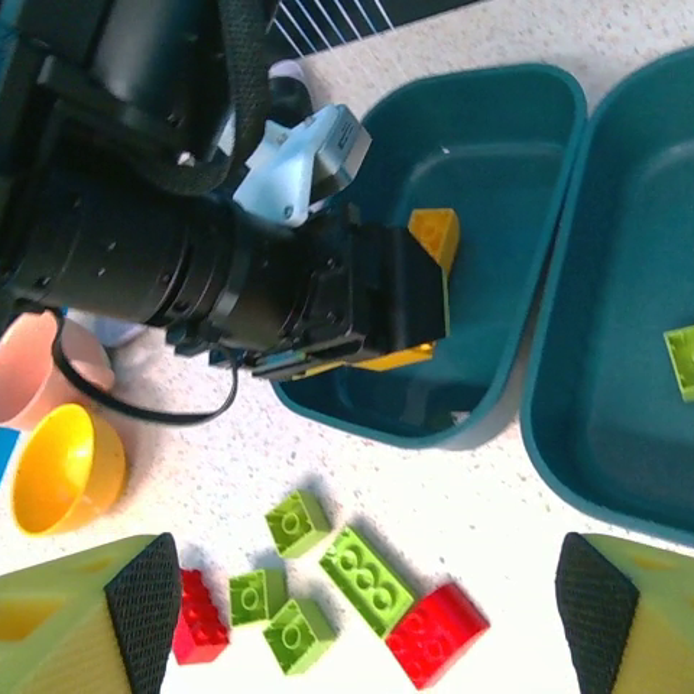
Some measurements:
[request] Which of the small green brick at column 378, row 593 or the pink cup does not have the other one to its left, from the camera's view?
[reply] the pink cup
[request] In the sentence 'the yellow bowl at column 91, row 469 is ___ than the small green brick at column 378, row 593', which word makes the sentence true, smaller or bigger?
[reply] bigger
[request] Is the pixel column number of the yellow bowl at column 91, row 469 lower than that of the image's centre column?
[reply] yes
[request] Would a person facing the camera need to reach to their left to get the yellow bowl at column 91, row 469?
[reply] no
[request] If the image were flipped only top to bottom, which side of the pink cup would the small green brick at column 378, row 593 be on, right or left?
[reply] right
[request] Suppose a laser rangefinder on the camera measures both. Which reflection returns later, the small green brick at column 378, row 593 or the pink cup?
[reply] the pink cup
